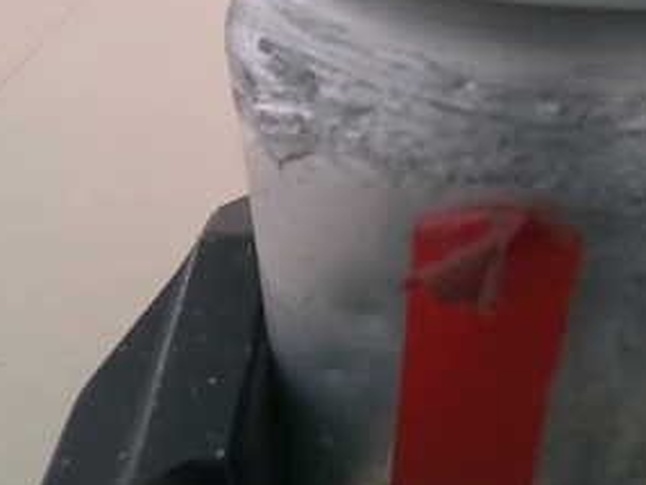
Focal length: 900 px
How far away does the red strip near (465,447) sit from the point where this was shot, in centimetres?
6.1 cm.
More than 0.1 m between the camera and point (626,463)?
No.
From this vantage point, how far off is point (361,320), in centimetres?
6.1 cm.
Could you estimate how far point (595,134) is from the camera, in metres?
0.053 m.
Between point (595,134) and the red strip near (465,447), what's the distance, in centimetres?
2.3 cm.
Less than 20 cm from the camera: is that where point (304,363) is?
Yes.
